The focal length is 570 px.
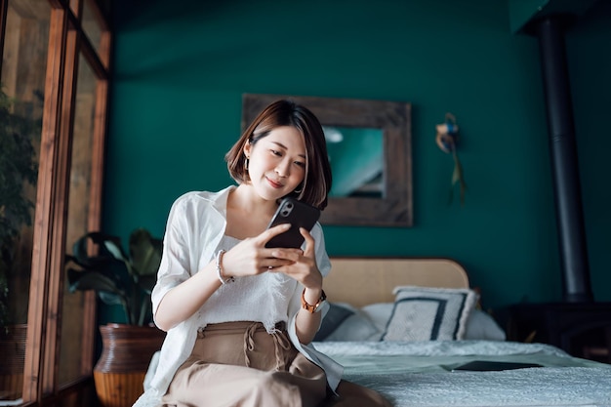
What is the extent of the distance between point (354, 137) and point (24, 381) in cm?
255

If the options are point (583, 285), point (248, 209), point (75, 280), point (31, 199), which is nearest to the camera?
point (248, 209)

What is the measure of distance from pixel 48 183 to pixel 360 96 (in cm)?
226

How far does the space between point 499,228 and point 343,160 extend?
122cm

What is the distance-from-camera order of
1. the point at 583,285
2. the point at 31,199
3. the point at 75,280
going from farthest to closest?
the point at 583,285, the point at 75,280, the point at 31,199

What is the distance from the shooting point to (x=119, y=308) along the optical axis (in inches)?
145

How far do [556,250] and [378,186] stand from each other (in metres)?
1.36

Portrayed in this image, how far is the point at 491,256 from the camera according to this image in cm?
403

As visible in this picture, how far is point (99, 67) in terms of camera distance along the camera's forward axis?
12.0ft

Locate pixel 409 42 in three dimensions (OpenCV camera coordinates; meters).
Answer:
(0.78, -1.20, 4.27)

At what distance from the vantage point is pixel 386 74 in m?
4.20

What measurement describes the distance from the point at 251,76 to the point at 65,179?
156cm

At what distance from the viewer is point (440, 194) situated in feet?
13.3

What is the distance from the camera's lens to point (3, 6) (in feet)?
7.03

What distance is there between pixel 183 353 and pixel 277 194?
0.47 m

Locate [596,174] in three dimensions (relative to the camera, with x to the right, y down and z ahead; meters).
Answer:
(2.15, -0.22, 4.21)

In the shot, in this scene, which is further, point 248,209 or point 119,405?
point 119,405

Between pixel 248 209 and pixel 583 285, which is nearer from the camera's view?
pixel 248 209

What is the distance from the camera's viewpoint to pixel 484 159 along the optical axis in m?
4.16

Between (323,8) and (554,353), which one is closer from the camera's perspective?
(554,353)

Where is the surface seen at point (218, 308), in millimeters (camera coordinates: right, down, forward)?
(-212, 256, 1387)

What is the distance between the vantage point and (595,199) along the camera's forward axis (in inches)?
164

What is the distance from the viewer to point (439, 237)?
4.02 metres
